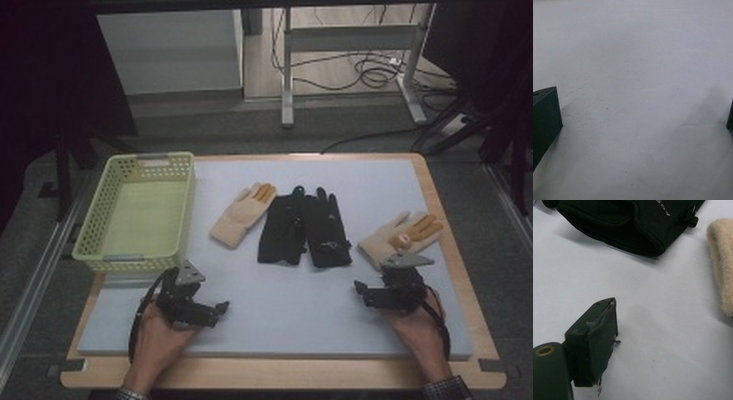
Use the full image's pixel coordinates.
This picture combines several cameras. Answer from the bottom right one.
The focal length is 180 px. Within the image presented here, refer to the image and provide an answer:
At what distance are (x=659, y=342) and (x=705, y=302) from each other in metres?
0.040

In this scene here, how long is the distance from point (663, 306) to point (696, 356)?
3.7cm

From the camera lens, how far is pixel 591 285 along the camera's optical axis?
0.130 m

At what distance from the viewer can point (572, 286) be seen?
132 mm

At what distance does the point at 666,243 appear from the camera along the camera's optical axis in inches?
4.98

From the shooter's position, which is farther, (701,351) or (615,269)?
(615,269)

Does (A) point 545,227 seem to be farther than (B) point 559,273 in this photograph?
Yes

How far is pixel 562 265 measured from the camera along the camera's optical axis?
142mm

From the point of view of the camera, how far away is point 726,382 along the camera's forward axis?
89mm

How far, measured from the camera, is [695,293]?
0.379 ft

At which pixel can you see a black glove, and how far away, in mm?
(628, 221), 125 mm

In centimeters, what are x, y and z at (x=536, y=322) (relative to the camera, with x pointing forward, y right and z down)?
(12.3, -5.8, 1.4)

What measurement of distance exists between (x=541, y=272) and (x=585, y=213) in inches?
2.08

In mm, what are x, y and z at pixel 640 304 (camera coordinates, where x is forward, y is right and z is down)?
(118, 5, 3)

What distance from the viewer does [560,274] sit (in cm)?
13.8

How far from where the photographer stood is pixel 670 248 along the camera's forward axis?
5.38 inches

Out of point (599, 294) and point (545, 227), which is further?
point (545, 227)

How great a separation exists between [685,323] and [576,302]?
72 mm
